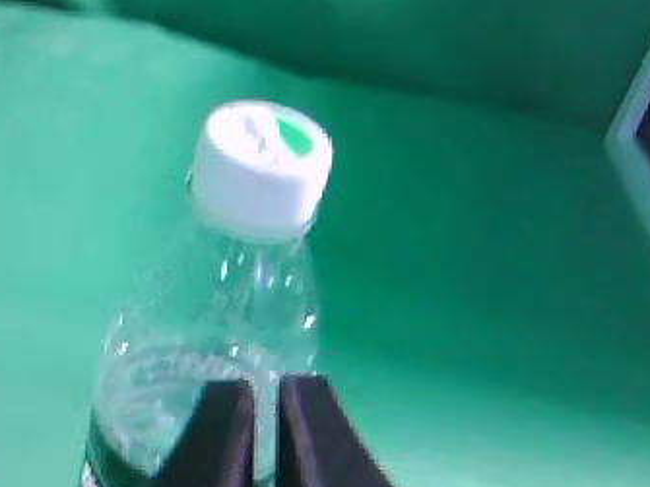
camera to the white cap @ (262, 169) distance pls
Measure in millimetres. 217 millimetres
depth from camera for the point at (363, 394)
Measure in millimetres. 436 millimetres
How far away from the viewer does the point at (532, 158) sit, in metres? 0.699 metres
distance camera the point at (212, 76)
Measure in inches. 26.7 inches
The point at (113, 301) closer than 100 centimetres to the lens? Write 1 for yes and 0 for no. 1
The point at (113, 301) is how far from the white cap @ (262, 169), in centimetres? 24.6 centimetres
